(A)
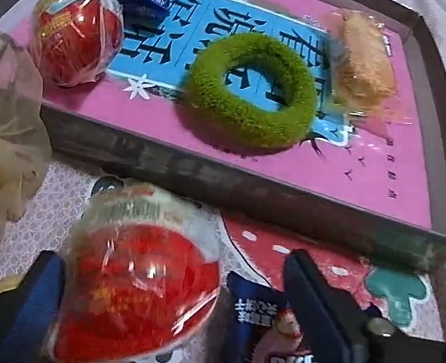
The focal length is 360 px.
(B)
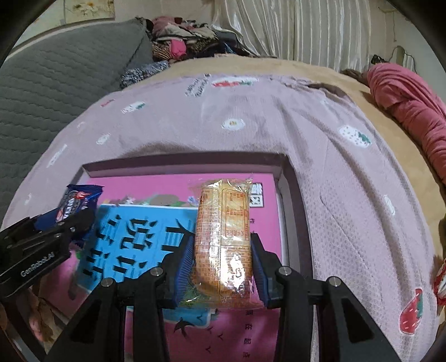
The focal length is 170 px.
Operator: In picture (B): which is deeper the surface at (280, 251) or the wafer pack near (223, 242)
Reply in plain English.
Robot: The surface at (280, 251), by depth.
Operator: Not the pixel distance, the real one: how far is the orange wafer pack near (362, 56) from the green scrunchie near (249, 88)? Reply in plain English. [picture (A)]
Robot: Looks like 78 millimetres.
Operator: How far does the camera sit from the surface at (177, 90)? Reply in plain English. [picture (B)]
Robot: Maybe 412 millimetres.
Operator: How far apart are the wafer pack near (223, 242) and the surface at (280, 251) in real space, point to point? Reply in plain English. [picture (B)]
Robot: approx 64 millimetres
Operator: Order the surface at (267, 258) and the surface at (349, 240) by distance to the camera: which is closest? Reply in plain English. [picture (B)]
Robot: It looks like the surface at (267, 258) is nearer.
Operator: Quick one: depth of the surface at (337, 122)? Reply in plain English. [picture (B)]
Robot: About 255 millimetres from the camera.
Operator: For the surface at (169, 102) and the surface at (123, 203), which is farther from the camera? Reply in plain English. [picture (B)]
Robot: Looks like the surface at (169, 102).
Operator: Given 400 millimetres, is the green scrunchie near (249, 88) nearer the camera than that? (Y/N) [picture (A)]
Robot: Y
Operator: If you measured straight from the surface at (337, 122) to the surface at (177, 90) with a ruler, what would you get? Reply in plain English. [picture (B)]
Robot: roughly 418 millimetres
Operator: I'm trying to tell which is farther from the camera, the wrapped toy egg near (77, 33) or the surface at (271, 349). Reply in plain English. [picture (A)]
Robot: The wrapped toy egg near (77, 33).
